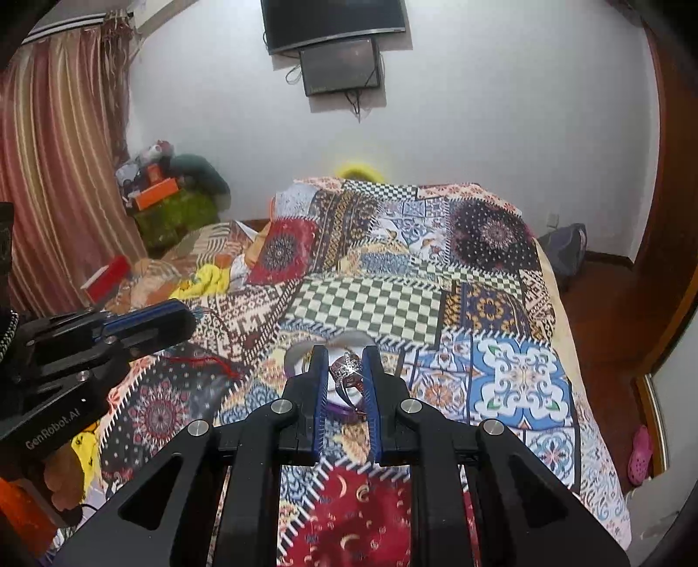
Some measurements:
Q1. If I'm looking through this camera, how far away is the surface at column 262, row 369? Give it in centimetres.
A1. Its depth is about 29 centimetres.

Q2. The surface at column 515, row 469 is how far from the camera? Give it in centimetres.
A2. I'd say 5 centimetres.

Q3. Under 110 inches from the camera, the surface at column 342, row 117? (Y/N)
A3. Y.

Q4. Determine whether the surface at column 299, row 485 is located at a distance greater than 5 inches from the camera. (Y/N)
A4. Y.

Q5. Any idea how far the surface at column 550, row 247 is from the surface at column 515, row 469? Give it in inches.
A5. Around 60 inches, point to point.

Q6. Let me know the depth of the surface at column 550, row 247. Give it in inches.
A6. 43 inches or so.

